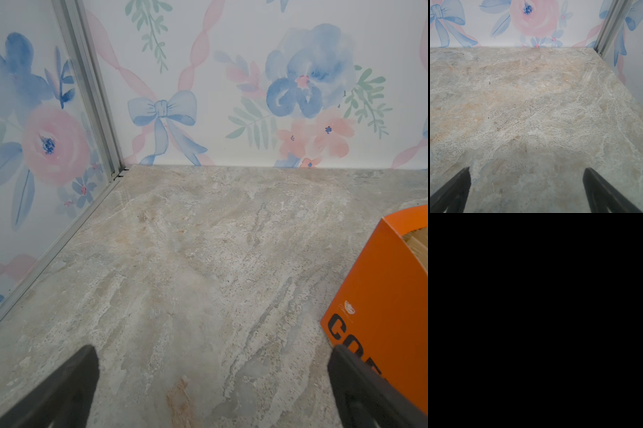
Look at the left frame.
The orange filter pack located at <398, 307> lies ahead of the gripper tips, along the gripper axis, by 4.4 cm.
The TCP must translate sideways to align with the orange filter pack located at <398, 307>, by 11.1 cm right.
